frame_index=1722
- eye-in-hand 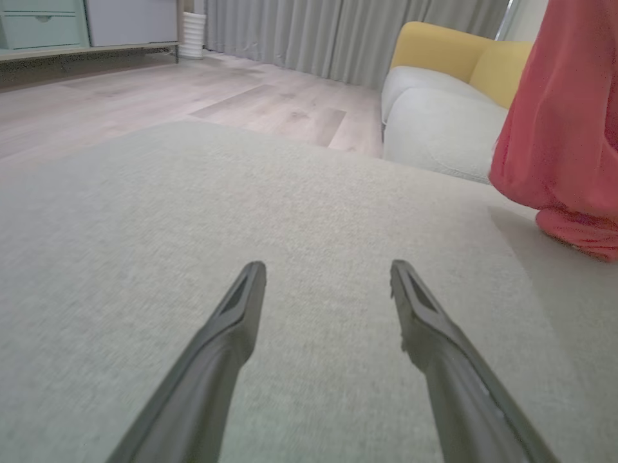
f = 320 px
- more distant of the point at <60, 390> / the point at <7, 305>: the point at <7, 305>
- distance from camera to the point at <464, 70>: 241.9cm
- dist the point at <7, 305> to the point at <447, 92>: 154.2cm
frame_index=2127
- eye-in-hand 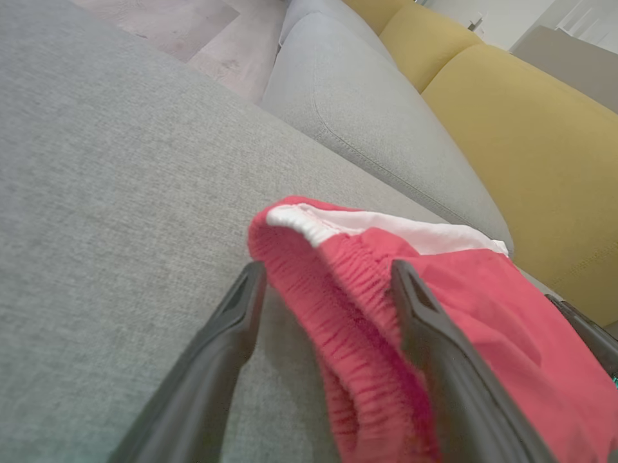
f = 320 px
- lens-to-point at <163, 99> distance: 19.1cm
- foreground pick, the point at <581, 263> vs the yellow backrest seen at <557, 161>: the point at <581, 263>
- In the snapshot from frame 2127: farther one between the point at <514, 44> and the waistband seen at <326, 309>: the point at <514, 44>
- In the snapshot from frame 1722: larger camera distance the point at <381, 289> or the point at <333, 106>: the point at <333, 106>
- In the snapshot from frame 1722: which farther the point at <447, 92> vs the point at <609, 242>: the point at <447, 92>
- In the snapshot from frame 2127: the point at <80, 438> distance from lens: 7.5cm
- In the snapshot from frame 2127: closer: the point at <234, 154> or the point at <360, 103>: the point at <234, 154>
